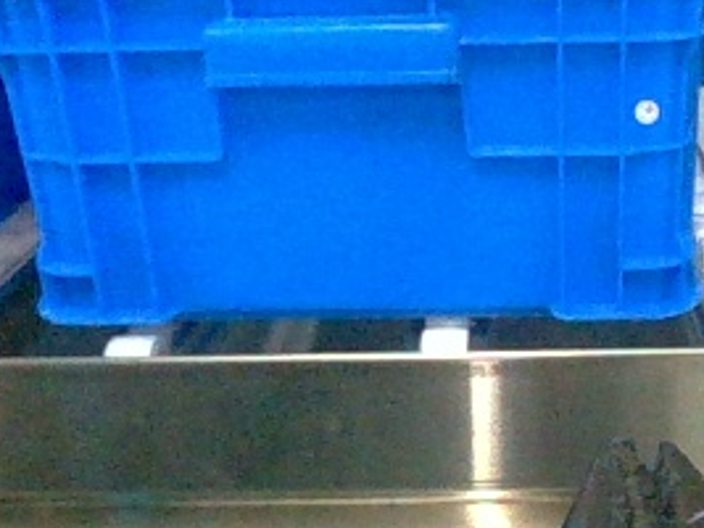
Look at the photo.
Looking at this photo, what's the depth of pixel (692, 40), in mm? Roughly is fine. It's 424 mm away.
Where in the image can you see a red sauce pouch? I can't tell, because I don't see any red sauce pouch.
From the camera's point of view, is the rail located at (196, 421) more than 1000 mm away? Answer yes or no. No.
